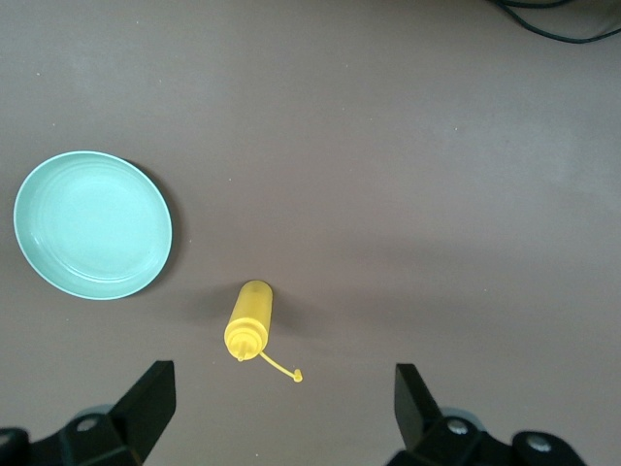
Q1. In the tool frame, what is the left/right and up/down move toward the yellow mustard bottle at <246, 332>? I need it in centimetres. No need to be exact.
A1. 6 cm left, 7 cm down

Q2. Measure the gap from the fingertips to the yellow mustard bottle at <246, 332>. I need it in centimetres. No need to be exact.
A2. 25 cm

